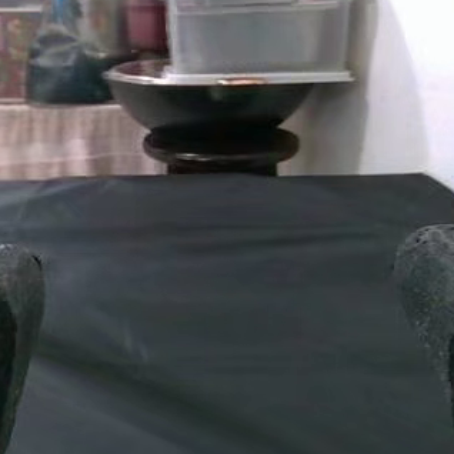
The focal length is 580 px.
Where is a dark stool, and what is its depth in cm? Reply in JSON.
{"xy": [251, 152], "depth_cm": 87.4}
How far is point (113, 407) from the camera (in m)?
0.314
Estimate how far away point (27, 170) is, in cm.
125.6
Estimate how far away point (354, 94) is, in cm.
91.9
